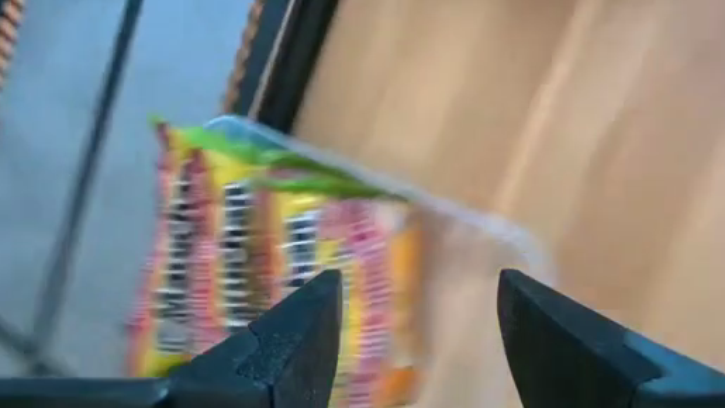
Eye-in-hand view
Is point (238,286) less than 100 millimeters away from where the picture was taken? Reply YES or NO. NO
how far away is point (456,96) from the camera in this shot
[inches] approx. 10.8 inches
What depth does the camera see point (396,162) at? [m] approx. 0.289 meters
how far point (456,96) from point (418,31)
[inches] approx. 1.9 inches
